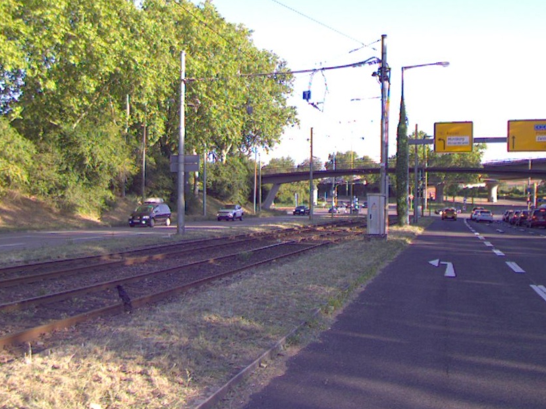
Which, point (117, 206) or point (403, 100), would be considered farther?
point (117, 206)

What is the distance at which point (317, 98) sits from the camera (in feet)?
91.2

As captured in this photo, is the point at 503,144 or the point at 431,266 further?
the point at 503,144

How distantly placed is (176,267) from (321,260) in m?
3.44

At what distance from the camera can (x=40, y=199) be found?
47.4m

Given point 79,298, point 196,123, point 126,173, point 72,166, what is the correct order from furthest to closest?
point 196,123 > point 126,173 > point 72,166 > point 79,298

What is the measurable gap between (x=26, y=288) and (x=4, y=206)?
33.4 m

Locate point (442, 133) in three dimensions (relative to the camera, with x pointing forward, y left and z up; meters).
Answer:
(43.97, -11.22, 4.57)

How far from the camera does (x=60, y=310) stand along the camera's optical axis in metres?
8.39

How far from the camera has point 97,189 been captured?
5176 centimetres

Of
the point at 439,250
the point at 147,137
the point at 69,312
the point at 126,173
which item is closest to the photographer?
the point at 69,312

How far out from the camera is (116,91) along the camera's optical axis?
57.9 m

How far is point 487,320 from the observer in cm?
879

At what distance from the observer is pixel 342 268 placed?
13.5m

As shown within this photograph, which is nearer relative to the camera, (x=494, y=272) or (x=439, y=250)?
(x=494, y=272)

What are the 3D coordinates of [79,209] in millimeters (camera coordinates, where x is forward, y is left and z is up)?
(49902, 15177, -383)

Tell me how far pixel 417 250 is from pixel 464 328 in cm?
1263

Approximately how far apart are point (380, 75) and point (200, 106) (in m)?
45.6

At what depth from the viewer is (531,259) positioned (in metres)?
18.7

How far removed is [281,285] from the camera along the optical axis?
34.2 feet

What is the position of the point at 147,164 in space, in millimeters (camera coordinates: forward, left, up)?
(64811, 12757, 3884)

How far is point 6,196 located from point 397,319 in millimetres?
41135

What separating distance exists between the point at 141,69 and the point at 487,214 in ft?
151
